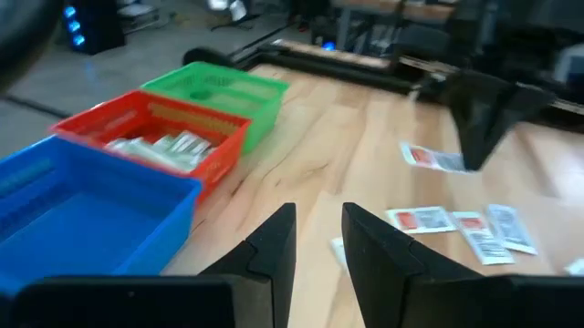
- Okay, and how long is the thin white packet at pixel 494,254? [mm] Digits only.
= 59
